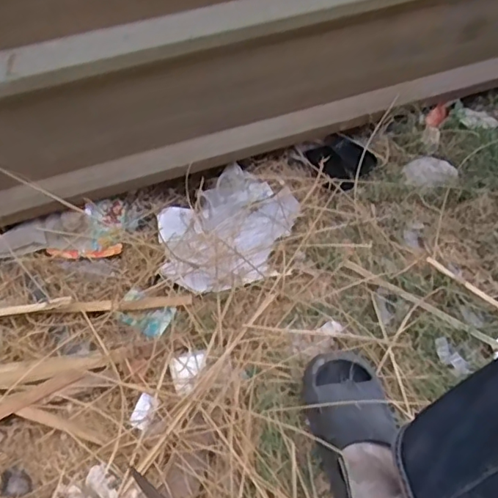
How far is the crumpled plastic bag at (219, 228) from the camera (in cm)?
101.7
